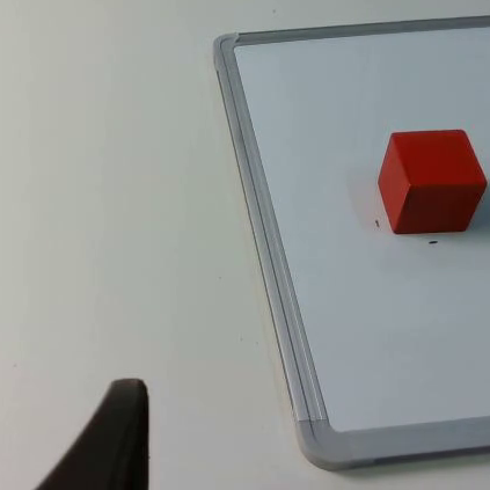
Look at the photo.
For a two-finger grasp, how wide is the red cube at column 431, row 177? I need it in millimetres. 71 millimetres
